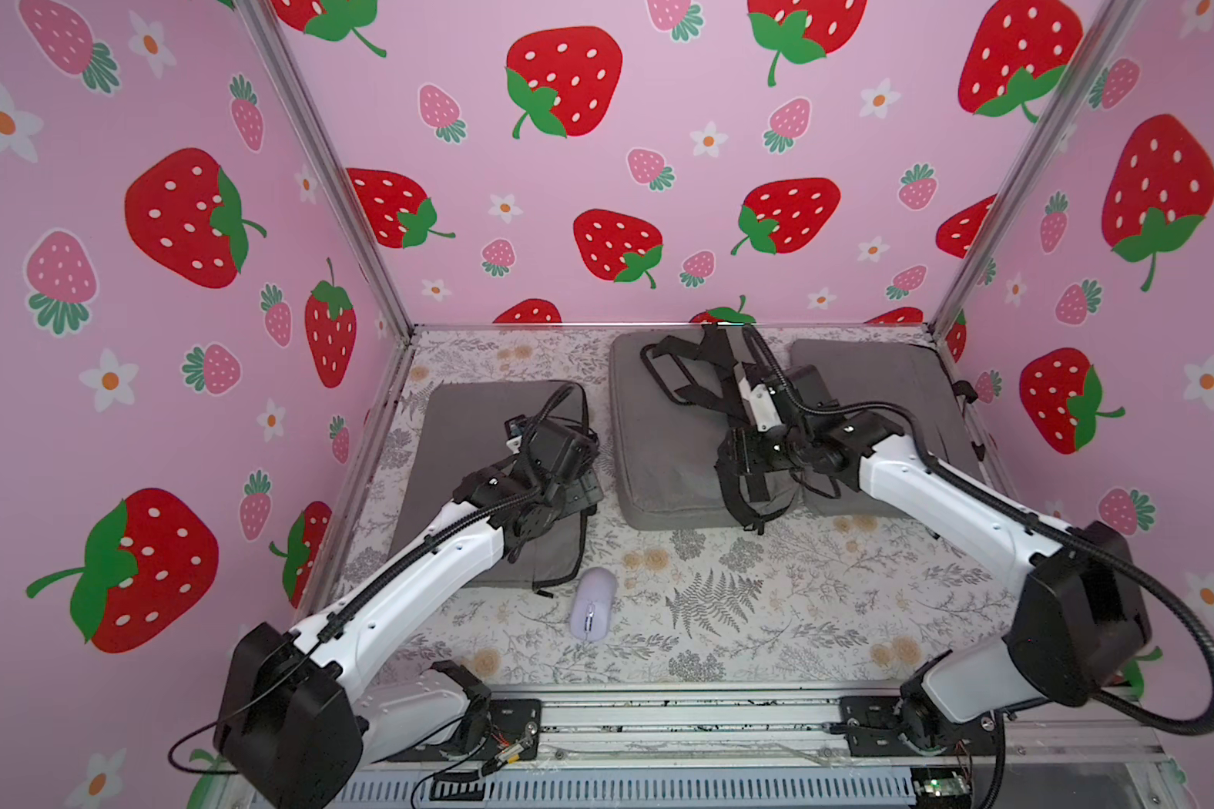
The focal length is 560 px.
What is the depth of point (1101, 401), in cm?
83.1
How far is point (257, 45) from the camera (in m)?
0.796
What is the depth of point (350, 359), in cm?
106.2
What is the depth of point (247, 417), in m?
0.812
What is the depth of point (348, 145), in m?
0.948
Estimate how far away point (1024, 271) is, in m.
1.016
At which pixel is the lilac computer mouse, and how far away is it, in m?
(595, 592), 0.857 m
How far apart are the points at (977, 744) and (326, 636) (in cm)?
80.1
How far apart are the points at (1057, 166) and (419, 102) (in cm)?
105.1
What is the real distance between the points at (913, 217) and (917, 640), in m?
0.741
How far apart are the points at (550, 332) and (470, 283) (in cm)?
19.7
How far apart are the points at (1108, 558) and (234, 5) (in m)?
1.168
